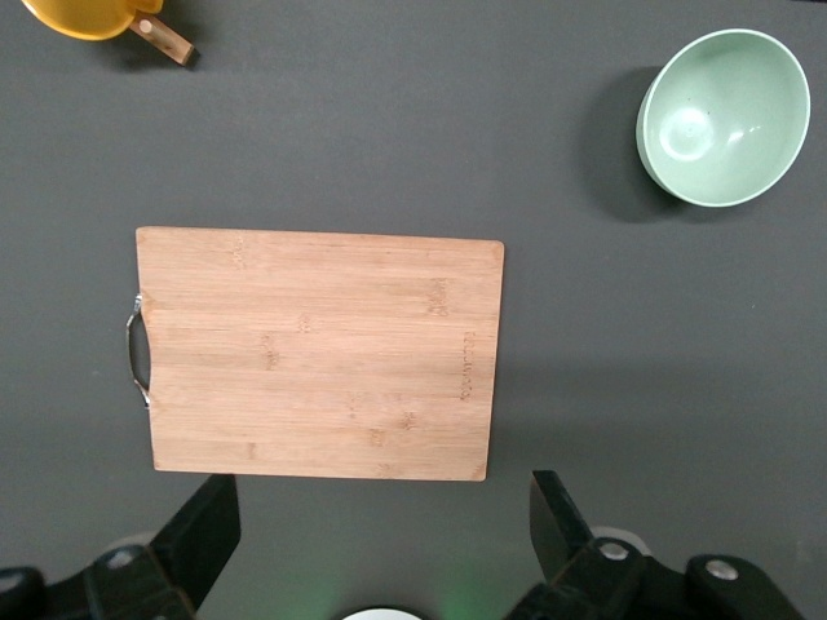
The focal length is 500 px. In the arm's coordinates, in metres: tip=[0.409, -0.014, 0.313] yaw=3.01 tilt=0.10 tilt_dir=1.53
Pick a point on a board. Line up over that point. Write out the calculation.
Board: pixel (318, 351)
Going straight down, the gripper lands at: (403, 322)
Gap right in the picture ~ -0.080 m
Gap up in the picture ~ -0.028 m
Picture right, in the arm's axes = (cos(yaw), sin(yaw)) = (cos(3.01), sin(3.01)) = (-0.991, 0.131)
Picture up, in the arm's axes = (-sin(yaw), cos(yaw)) = (-0.131, -0.991)
Move = gap right * picture right + gap up * picture up = -0.080 * (-0.991, 0.131) + (-0.028) * (-0.131, -0.991) = (0.083, 0.017) m
New position = tip + move = (0.409, -0.014) + (0.083, 0.017) = (0.492, 0.003) m
Length of the move = sqrt(0.083**2 + 0.017**2) = 0.085 m
Lined up before moving (within 0.02 m)? 0.085 >= 0.02, so no
